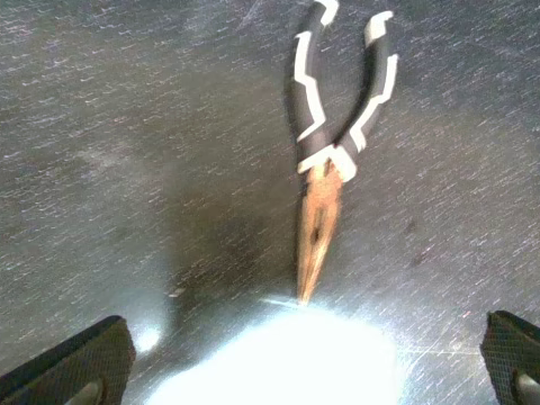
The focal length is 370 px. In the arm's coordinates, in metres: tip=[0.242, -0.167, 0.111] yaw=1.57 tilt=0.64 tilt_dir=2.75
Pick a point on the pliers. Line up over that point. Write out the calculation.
Pliers: pixel (321, 196)
Going straight down, the gripper lands at: (260, 290)
Gap right in the picture ≈ 0.029 m
Gap up in the picture ≈ 0.050 m
Picture right, in the arm's axes = (cos(yaw), sin(yaw)) = (cos(1.57), sin(1.57)) = (0.001, 1.000)
Picture up, in the arm's axes = (-sin(yaw), cos(yaw)) = (-1.000, 0.001)
Move = gap right × picture right + gap up × picture up = 0.029 × (0.001, 1.000) + 0.050 × (-1.000, 0.001) = (-0.050, 0.029) m
Target = tip + move = (0.242, -0.167) + (-0.050, 0.029) = (0.192, -0.138) m
Length of the move = √((-0.050)² + 0.029²) = 0.058 m
Already lined up (within 0.02 m)? 0.058 ≥ 0.02, so no
